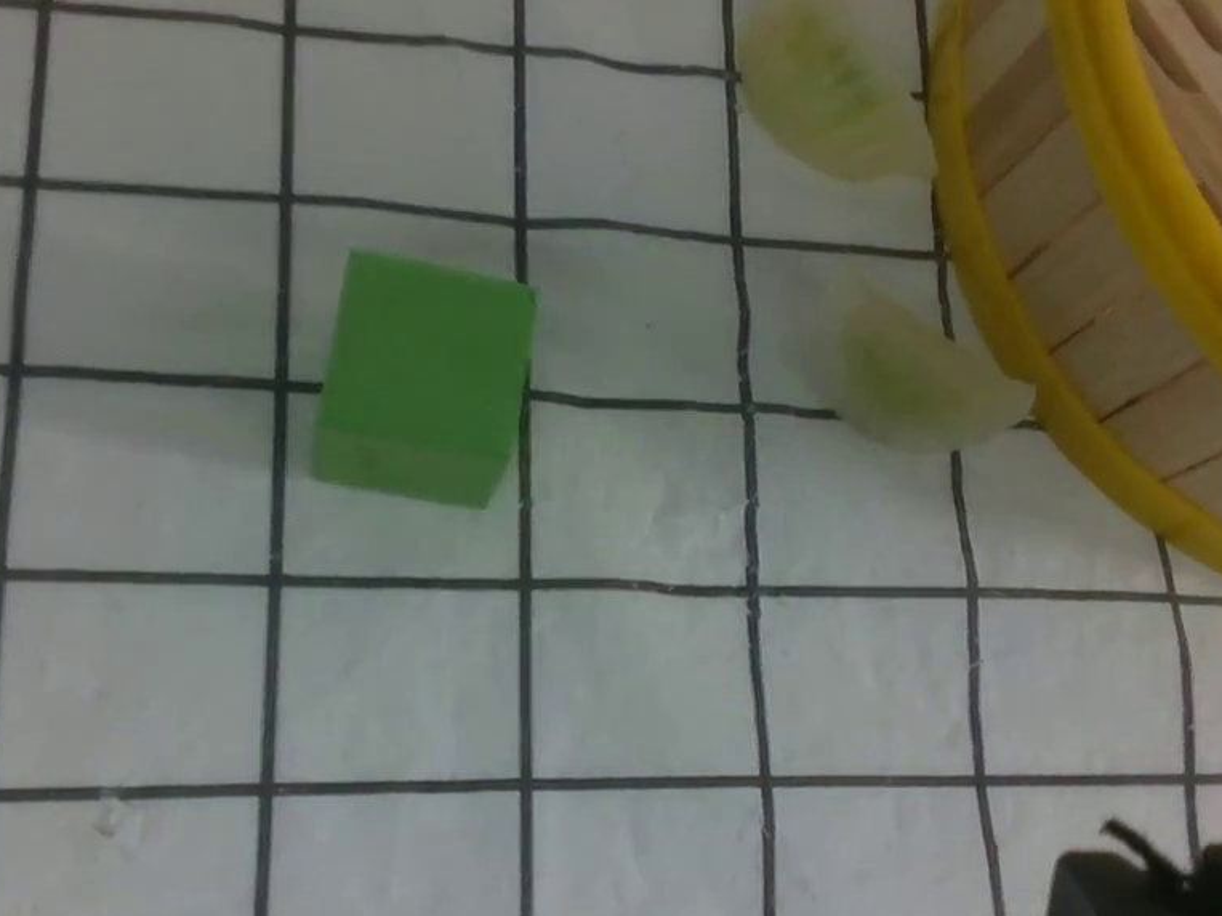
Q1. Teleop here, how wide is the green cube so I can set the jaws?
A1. Just about 3.4 cm.

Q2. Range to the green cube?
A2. About 25.6 cm.

